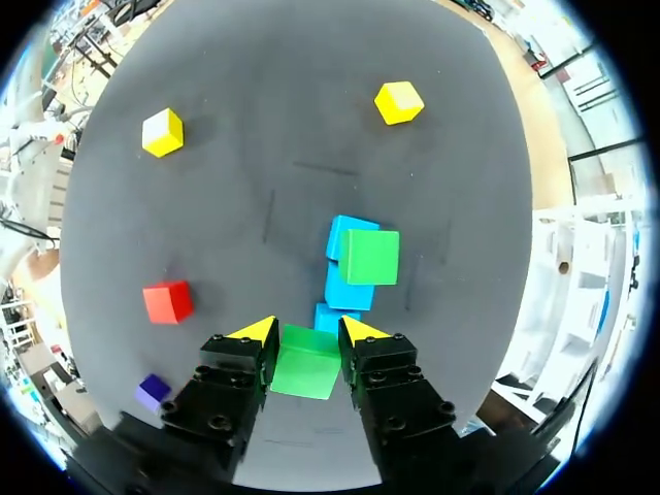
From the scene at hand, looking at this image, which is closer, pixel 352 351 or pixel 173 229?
pixel 352 351

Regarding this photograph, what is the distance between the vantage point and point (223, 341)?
0.225 feet

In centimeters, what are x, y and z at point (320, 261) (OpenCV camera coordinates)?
(0.3, 1.6, 16.8)

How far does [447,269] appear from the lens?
0.568 feet

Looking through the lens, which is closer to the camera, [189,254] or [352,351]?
[352,351]

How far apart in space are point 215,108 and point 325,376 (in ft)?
0.742

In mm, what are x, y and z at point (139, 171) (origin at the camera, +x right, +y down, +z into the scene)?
(-179, -70, 159)

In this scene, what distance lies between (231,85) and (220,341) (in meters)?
0.220

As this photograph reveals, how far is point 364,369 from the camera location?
6.5 cm

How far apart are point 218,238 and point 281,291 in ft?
0.217

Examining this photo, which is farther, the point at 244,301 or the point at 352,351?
the point at 244,301

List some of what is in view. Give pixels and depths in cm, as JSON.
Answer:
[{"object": "stacked green cube", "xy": [370, 257], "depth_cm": 11.1}]

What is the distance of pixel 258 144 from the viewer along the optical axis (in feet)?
0.544

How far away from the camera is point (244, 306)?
0.165 m

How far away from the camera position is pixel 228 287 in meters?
0.164

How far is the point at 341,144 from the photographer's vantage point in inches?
6.67

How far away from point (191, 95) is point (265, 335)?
23.4 cm

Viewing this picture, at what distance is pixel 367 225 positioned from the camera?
14.0cm
